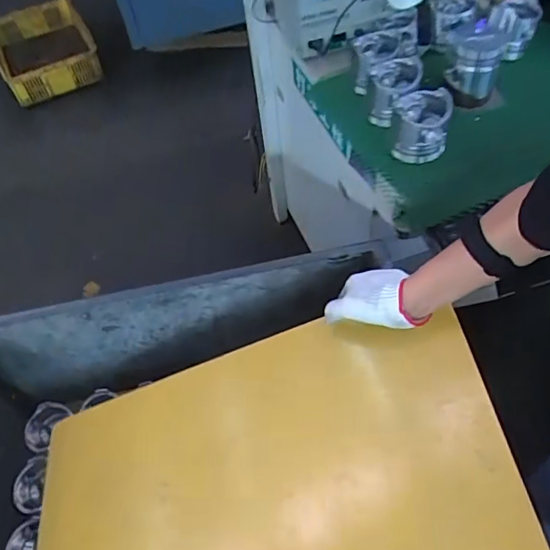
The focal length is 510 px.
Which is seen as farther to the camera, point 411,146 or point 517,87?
point 517,87

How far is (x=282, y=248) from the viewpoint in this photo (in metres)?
1.941

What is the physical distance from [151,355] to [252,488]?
0.391 meters

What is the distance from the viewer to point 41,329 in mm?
851

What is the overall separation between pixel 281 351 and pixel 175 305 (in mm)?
263

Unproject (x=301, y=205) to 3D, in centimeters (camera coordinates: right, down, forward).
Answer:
(8.4, -21.8, 159.8)

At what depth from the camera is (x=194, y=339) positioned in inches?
37.26

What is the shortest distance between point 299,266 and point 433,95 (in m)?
0.346

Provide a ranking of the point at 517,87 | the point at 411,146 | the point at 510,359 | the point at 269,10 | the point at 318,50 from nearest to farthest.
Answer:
the point at 510,359
the point at 411,146
the point at 517,87
the point at 318,50
the point at 269,10

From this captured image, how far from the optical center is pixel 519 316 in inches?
25.39

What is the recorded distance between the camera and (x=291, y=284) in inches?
34.66

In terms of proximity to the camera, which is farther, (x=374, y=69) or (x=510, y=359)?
(x=374, y=69)

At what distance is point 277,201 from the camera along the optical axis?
1.704m

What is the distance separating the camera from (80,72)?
227.9 centimetres

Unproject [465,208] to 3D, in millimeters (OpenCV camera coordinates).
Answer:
(319, -111, 856)

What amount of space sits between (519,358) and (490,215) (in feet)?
0.785

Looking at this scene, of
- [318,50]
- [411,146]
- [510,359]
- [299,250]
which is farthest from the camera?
[299,250]

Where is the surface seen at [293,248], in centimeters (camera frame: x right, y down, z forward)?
(7.2, -9.9, 194.6)

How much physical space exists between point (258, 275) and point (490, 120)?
1.587 ft

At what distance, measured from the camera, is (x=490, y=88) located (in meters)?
0.888

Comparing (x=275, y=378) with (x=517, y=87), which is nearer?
(x=275, y=378)

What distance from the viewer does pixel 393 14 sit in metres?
1.005

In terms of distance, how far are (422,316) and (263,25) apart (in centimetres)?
88.0
